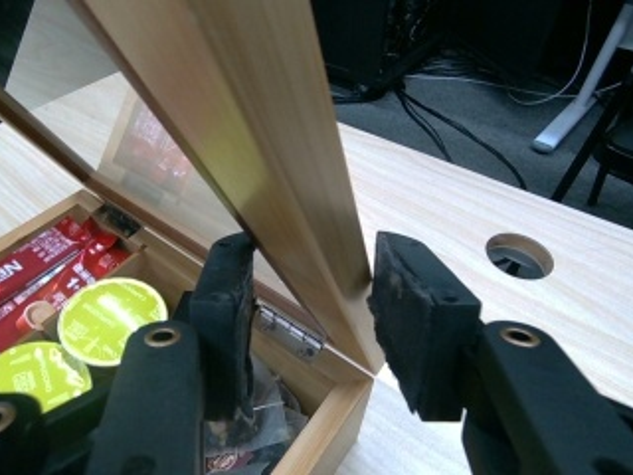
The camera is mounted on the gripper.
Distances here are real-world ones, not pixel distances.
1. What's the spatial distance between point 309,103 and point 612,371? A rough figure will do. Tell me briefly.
Close to 31 cm.
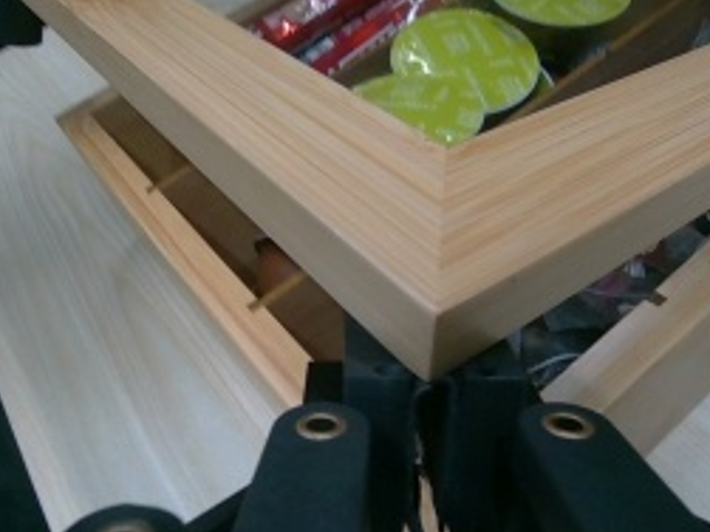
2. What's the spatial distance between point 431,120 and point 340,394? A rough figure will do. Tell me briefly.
Close to 12 cm.
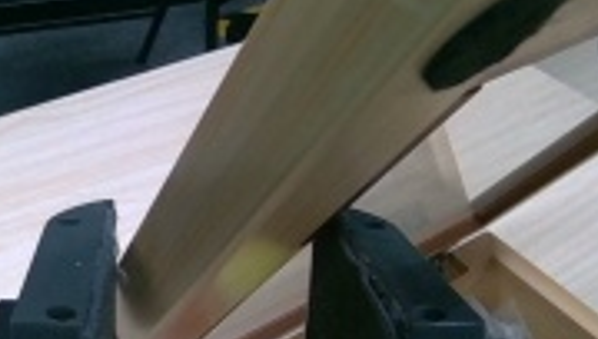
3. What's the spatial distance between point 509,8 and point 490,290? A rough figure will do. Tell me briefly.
Close to 30 cm.
